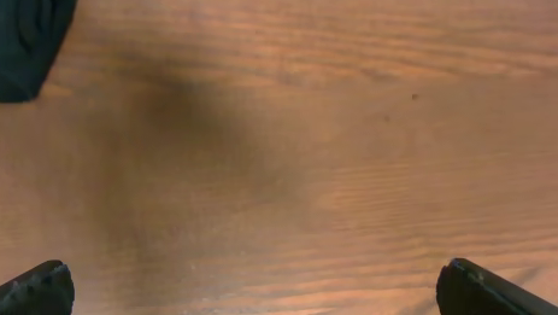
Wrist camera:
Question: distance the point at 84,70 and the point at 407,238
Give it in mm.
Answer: 285 millimeters

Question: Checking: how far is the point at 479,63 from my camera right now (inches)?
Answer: 15.6 inches

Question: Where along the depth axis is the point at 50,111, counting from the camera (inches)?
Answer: 10.8 inches

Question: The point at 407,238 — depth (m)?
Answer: 0.322 meters

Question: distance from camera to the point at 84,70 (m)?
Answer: 0.289 meters

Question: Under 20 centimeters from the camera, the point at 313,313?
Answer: No

